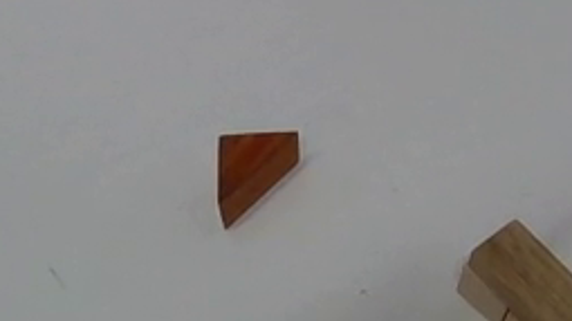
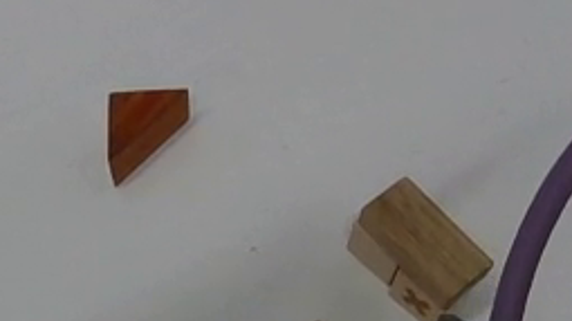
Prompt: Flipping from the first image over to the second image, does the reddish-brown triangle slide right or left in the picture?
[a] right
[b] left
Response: b

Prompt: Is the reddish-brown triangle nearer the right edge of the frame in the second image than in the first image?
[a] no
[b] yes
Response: a

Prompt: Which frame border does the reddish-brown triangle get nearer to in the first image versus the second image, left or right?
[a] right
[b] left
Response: a

